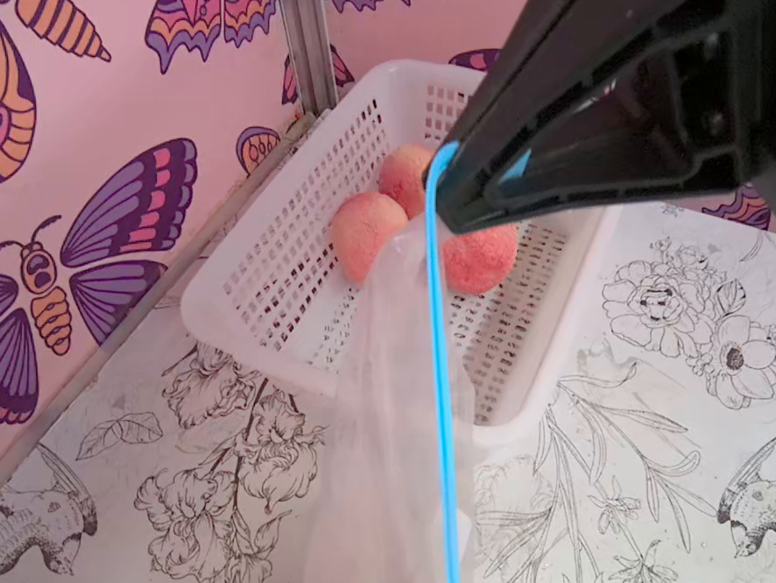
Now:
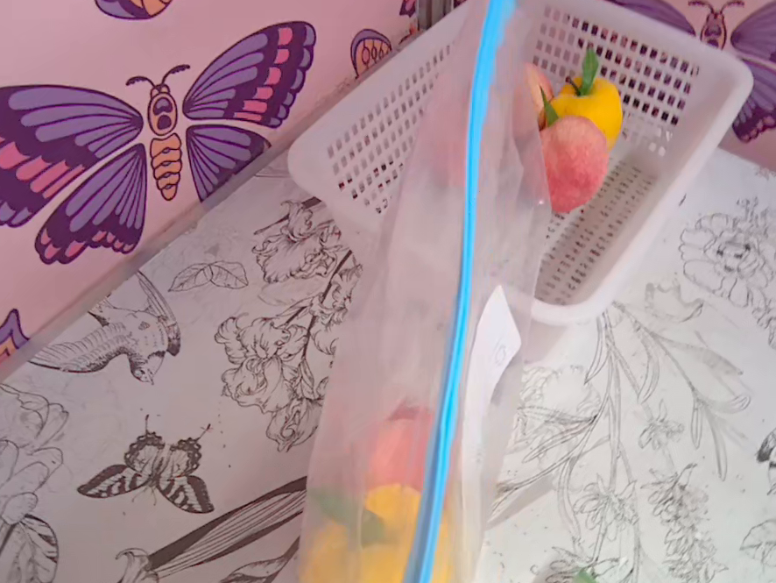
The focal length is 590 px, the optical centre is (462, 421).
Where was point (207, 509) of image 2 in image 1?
out of view
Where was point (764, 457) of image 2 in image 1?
[724, 517]
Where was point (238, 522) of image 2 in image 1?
out of view
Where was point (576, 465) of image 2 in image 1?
[540, 569]
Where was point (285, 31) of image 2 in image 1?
[162, 152]
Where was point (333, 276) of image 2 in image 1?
[254, 407]
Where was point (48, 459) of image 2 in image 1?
out of view
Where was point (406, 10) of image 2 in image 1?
[288, 97]
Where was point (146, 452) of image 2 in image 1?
out of view
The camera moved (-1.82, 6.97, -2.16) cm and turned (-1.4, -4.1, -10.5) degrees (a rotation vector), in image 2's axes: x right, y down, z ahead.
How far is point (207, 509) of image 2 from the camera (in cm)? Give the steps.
Same point in image 1: out of view, so can't triangulate
Depth by eye ~ 41.3 cm
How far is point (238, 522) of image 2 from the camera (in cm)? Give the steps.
Same point in image 1: out of view, so can't triangulate
Depth by eye ~ 41.0 cm
